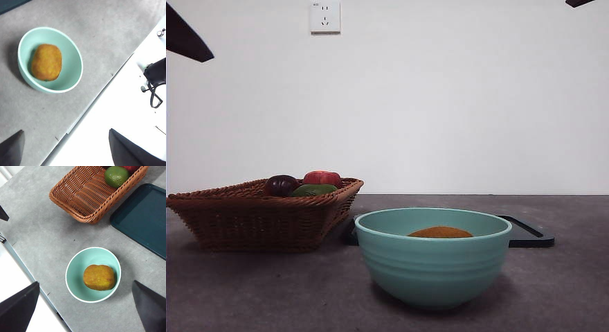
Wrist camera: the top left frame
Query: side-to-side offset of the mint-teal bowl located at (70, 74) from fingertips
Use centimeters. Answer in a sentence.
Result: The off-center distance of the mint-teal bowl located at (70, 74) from the gripper centerline is 0.5 cm right.
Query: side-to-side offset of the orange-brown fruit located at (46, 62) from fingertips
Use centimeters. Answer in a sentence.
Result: The off-center distance of the orange-brown fruit located at (46, 62) from the gripper centerline is 3.8 cm left.
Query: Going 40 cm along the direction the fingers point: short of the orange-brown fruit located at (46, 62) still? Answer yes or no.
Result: no
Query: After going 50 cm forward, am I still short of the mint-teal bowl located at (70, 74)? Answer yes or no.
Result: no
